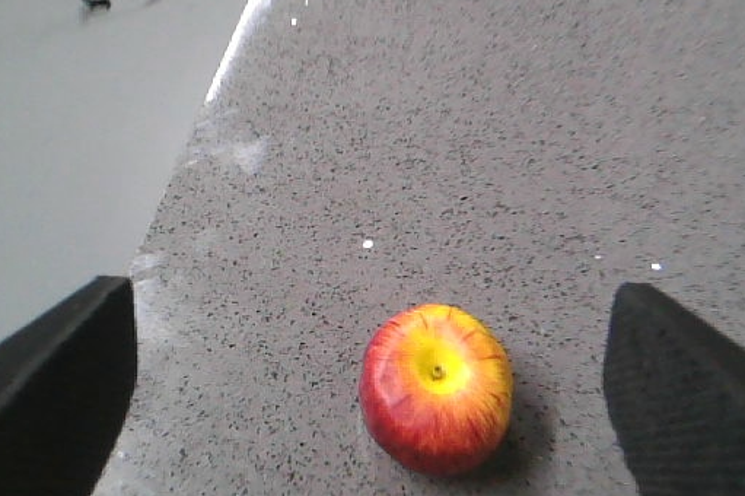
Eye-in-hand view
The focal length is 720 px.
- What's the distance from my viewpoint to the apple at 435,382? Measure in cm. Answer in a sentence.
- From where the picture was taken, the apple at 435,382 is about 32.0 centimetres away.
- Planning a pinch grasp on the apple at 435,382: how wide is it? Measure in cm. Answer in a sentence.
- The real-world width of the apple at 435,382 is close to 6.7 centimetres.
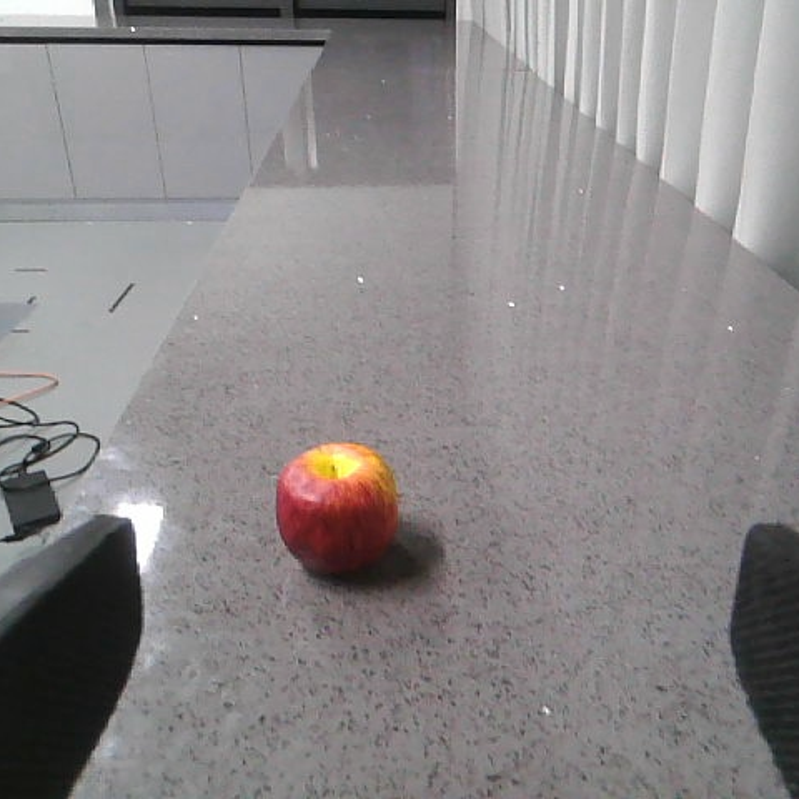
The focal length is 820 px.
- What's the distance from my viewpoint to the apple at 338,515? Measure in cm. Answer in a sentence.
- From where the picture was taken, the apple at 338,515 is about 44.8 centimetres away.
